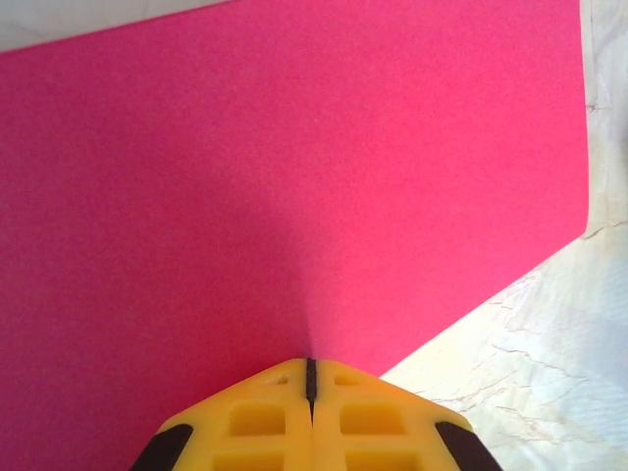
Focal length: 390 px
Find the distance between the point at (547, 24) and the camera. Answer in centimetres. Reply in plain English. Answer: Along the camera's viewing axis, the point at (547, 24) is 10.8 cm out.
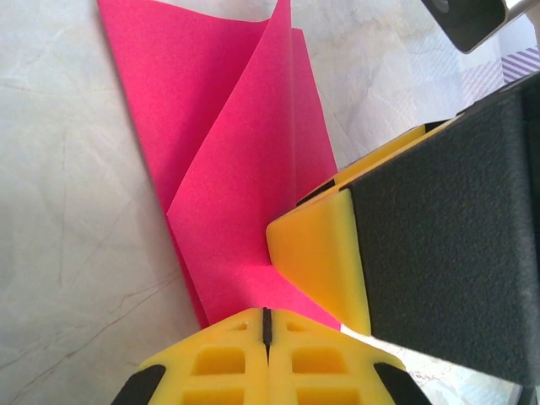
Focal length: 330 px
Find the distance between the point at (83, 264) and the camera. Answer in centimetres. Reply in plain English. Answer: Along the camera's viewing axis, the point at (83, 264) is 8.0 cm out.
